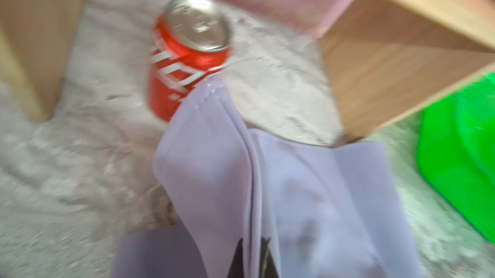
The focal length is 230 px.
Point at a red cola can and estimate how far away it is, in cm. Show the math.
Position in the image: (191, 48)
Edge pixels: (151, 54), (225, 63)
Size in pixels = sqrt((225 - 151)^2 + (63 - 54)^2) = 75 px
Physical size ≈ 5.9 cm
Distance from the camera = focal length * physical size / size in pixels = 230 * 5.9 / 75 = 18.1 cm
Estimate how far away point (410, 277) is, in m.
0.27
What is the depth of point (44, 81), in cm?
19.1
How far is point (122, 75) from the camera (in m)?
0.26
